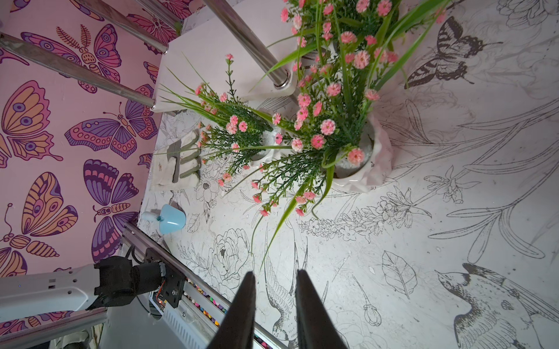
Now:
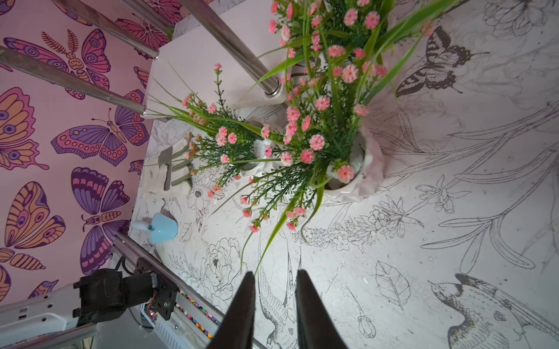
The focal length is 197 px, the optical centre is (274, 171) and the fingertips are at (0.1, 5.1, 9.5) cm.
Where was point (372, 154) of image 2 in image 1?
[381, 143]
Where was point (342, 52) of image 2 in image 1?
[353, 39]
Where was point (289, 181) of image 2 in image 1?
[298, 168]
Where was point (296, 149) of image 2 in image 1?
[306, 137]
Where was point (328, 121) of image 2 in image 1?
[338, 108]
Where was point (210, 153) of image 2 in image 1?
[221, 142]
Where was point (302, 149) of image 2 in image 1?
[312, 135]
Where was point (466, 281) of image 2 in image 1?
[474, 270]
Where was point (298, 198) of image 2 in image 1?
[307, 184]
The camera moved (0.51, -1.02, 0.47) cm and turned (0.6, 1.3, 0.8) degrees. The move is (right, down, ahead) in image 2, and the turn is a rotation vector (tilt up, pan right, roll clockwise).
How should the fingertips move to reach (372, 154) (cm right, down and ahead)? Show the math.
Match in image 1: (381, 143)
Lens distortion: small
With the camera's turn undone = (381, 143) rotated by (-0.6, -1.3, -0.8) degrees = (375, 144)
Parallax in y = 144 - 154 = -10 px
Pixels from centre = 144 - 171 = -27 px
Depth = (focal length * move down - pixels from centre * move ahead) / parallax = (197 * (-1.02) - (-27) * 0.47) / (-10) = (-200.94 - (-12.69)) / (-10) = -188.25 / (-10) = 18.8 cm
Right of the camera = (x - centre x) * depth / focal length = (372 - 274) * 18.8 / 197 = 9.4 cm
Down from the camera = (y - centre y) * depth / focal length = (154 - 171) * 18.8 / 197 = -1.6 cm
Offset = (right, down, depth) - fingertips = (9.4, -1.6, 18.8) - (0.1, 5.1, 9.5) = (9.3, -6.7, 9.3) cm
Between the fingers? no
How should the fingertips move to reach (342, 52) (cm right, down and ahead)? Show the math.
Match in image 1: (353, 39)
Lens distortion: small, but non-square pixels can throw off triangulation
Depth ≈ 14.3 cm
Right of the camera ≈ 5.0 cm
Down from the camera ≈ -8.1 cm
Offset = (right, down, depth) - fingertips = (5.0, -8.1, 14.3) - (0.1, 5.1, 9.5) = (4.9, -13.2, 4.8) cm
Between the fingers? no
